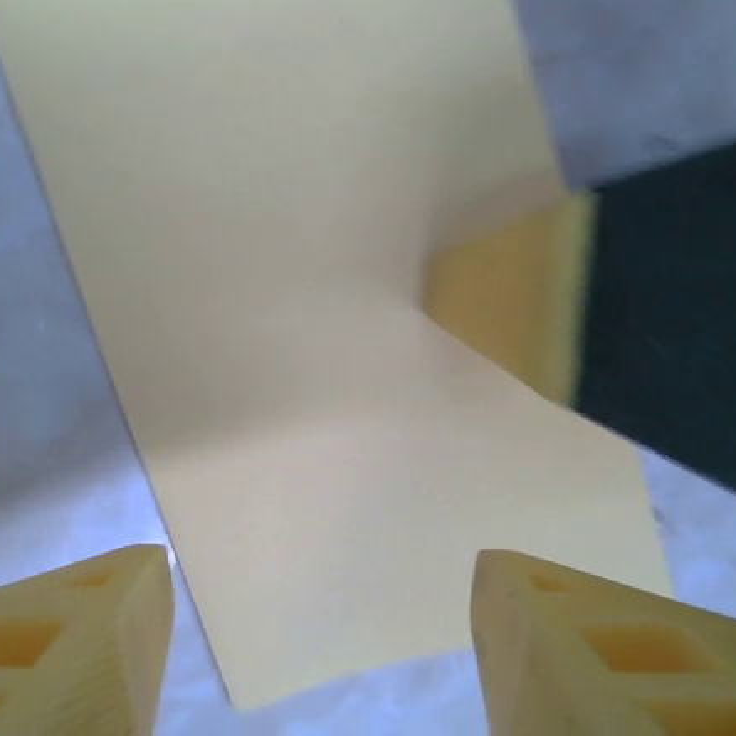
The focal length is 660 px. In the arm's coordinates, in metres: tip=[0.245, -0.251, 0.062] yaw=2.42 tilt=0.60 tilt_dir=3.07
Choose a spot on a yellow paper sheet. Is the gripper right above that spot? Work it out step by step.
Yellow paper sheet: pixel (268, 113)
Spot straight below the gripper: (208, 481)
Error right in the picture ≈ 0.013 m
Error up in the picture ≈ 0.075 m
Picture right, in the arm's axes = (cos(yaw), sin(yaw)) = (cos(2.42), sin(2.42)) = (-0.751, 0.661)
Picture up, in the arm's axes = (-sin(yaw), cos(yaw)) = (-0.661, -0.751)
Move = error right * picture right + error up * picture up = 0.013 * (-0.751, 0.661) + 0.075 * (-0.661, -0.751) = (-0.059, -0.048) m
Target = tip + move = (0.245, -0.251) + (-0.059, -0.048) = (0.186, -0.299) m
Length of the move = sqrt((-0.059)^2 + (-0.048)^2) = 0.076 m
Lined up (within 0.02 m)? 0.076 >= 0.02, so no
